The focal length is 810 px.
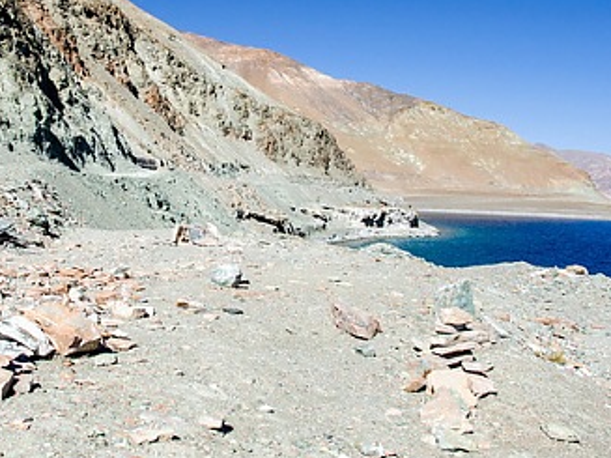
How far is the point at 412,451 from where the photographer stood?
7.06 meters

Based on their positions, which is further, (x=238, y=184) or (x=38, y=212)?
(x=238, y=184)

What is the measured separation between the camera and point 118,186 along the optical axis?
2971 centimetres

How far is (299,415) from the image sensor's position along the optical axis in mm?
7097

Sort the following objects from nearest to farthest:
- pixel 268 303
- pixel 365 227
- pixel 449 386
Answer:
pixel 449 386 < pixel 268 303 < pixel 365 227

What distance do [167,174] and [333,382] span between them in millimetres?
31716

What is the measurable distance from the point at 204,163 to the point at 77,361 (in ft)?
182

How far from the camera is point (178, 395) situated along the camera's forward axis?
662 cm

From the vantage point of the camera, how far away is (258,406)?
696 cm

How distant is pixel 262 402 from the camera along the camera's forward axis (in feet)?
23.2

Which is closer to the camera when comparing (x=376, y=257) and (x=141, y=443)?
(x=141, y=443)

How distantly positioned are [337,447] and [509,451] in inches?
67.6

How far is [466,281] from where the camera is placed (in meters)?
12.4

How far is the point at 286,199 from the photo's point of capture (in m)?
66.0

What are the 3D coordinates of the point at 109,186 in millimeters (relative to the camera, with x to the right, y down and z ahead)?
(-7111, -1564, 28469)

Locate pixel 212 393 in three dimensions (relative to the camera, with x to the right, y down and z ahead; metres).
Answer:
(-0.81, 1.39, 6.87)

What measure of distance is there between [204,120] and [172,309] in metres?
64.6

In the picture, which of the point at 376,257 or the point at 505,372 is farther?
the point at 376,257

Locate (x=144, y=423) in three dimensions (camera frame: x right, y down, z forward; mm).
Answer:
(-1195, 1424, 5923)

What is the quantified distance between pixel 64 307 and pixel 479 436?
13.2 ft

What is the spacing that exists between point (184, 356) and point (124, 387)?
1.13m

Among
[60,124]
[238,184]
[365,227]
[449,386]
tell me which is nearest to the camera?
[449,386]

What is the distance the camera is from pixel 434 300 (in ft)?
39.2
